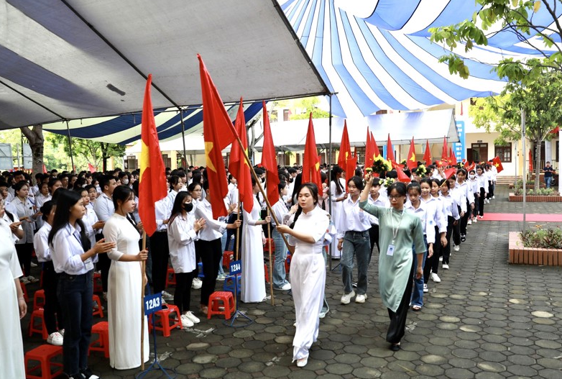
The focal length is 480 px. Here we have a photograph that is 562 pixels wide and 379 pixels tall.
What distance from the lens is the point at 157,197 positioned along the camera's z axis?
3.76m

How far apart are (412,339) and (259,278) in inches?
74.5

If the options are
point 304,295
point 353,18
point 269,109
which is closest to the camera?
point 304,295

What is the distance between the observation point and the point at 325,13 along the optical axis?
32.9ft

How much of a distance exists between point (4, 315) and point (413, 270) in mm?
3289

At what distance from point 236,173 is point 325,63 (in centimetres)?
805

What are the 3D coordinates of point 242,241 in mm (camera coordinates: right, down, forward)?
(-455, 611, 5598)

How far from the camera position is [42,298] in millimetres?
5182

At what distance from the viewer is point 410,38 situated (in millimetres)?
10013

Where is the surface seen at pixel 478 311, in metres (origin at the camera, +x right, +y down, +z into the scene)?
(2.13, 1.32, 5.16)

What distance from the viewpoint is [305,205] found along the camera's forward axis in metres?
3.99

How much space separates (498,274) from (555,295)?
1121 millimetres

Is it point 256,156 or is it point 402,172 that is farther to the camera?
point 256,156

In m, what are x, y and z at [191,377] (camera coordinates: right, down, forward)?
(-0.70, 1.47, 3.67)

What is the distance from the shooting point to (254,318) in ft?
16.6

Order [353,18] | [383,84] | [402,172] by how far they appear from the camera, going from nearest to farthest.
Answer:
[402,172], [353,18], [383,84]

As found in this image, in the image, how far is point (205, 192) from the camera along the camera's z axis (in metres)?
6.13

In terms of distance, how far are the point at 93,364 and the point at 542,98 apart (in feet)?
51.1

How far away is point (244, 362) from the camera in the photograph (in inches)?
155

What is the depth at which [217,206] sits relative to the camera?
4469 mm

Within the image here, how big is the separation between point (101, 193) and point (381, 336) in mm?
4073

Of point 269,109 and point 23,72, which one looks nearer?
point 23,72

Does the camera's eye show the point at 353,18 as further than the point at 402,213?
Yes
